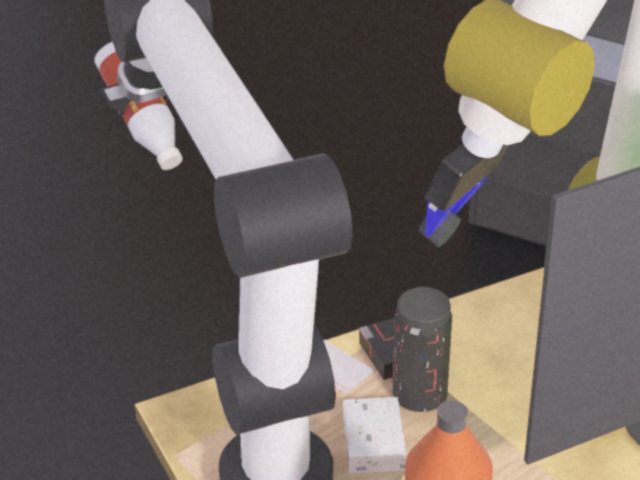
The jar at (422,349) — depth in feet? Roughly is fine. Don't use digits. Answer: Seven feet
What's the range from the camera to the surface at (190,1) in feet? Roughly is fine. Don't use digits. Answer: Seven feet
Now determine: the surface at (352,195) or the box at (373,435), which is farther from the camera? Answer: The surface at (352,195)
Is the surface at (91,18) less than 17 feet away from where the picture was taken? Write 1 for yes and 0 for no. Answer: 1
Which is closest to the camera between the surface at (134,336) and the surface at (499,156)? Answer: The surface at (499,156)
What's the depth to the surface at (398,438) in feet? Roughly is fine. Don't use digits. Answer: Seven feet
